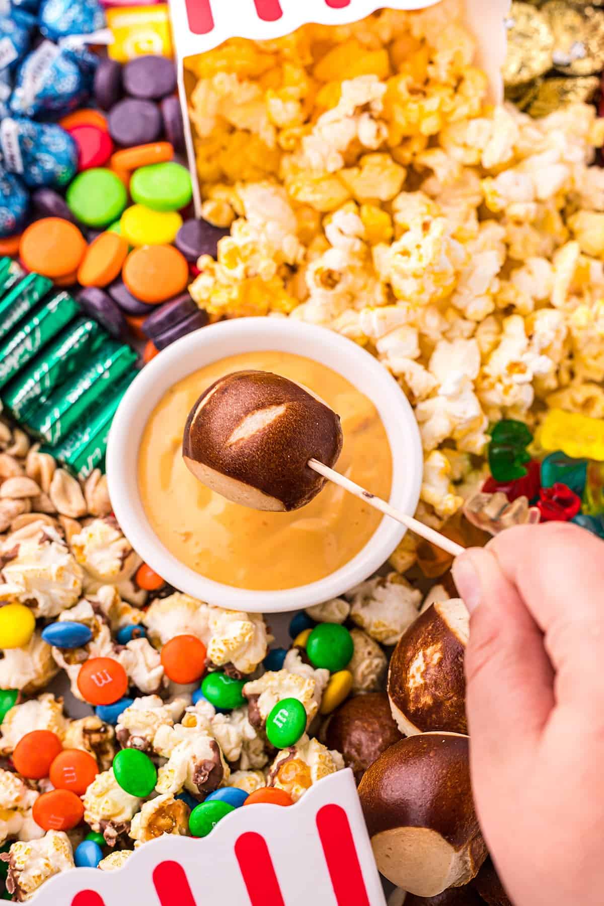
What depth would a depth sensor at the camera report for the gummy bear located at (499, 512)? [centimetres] 37.4 cm
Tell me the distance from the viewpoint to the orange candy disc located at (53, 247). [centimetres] 39.1 cm
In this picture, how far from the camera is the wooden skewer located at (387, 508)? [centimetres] 31.7 cm
